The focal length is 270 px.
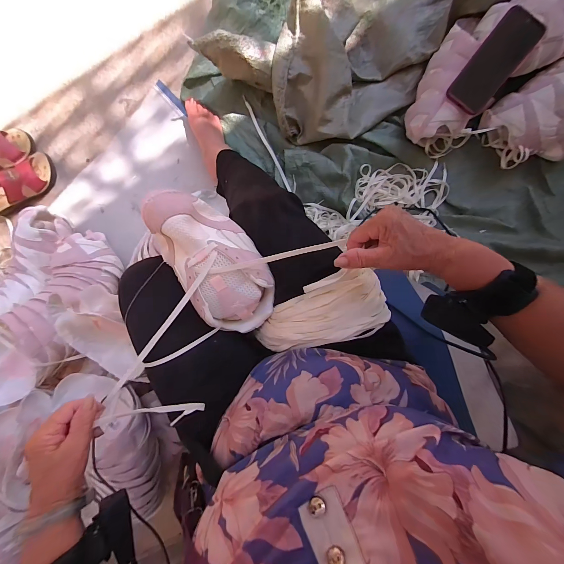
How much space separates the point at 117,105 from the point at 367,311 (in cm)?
83.4

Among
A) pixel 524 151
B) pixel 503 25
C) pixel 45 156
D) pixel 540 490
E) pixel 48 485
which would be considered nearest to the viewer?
pixel 540 490

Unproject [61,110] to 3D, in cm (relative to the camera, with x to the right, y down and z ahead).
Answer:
(-60.6, -47.1, 72.8)

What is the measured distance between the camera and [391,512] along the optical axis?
7.17 inches

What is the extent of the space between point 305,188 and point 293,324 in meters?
0.447

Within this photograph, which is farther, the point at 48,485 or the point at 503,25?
the point at 503,25

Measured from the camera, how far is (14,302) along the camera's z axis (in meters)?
0.604

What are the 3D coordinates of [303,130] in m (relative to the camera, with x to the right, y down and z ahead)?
(0.053, -0.374, 0.655)

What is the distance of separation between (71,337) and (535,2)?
1.097m

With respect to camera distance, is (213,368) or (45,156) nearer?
(213,368)

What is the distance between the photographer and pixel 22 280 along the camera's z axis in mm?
645

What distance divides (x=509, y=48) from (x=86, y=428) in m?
0.929

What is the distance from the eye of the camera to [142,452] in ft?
1.964

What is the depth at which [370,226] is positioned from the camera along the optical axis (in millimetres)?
292

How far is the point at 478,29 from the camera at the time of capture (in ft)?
1.824

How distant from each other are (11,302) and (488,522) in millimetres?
866

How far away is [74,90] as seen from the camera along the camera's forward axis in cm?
72.0

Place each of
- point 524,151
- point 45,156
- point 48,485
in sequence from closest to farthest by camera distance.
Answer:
point 48,485 → point 524,151 → point 45,156

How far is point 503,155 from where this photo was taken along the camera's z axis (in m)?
0.661

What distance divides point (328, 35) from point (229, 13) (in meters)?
0.307

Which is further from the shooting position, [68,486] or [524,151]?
[524,151]

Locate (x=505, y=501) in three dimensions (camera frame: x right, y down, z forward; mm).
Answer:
(134, 132, 159)

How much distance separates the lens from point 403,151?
678 millimetres
